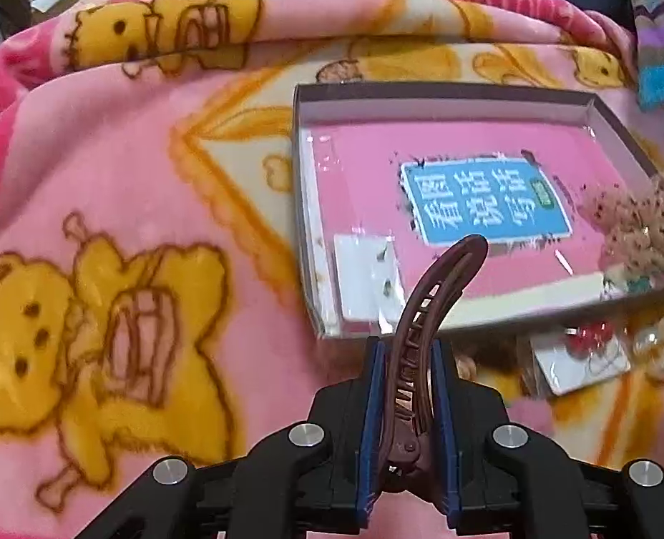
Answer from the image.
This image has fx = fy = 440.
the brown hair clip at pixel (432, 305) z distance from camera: 11.4 cm
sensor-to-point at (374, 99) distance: 36.1 cm
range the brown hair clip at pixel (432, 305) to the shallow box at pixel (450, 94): 31.1 cm
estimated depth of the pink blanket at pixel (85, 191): 31.9 cm
